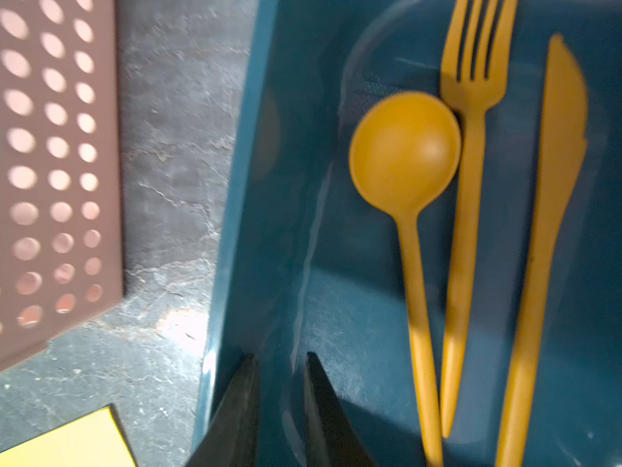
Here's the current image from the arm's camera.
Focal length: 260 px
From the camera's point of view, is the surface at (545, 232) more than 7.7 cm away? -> Yes
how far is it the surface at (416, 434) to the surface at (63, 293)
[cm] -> 18.5 cm
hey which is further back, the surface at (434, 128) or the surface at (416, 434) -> The surface at (416, 434)
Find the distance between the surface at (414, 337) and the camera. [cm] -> 12.4 cm
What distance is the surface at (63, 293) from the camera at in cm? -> 12.0 cm
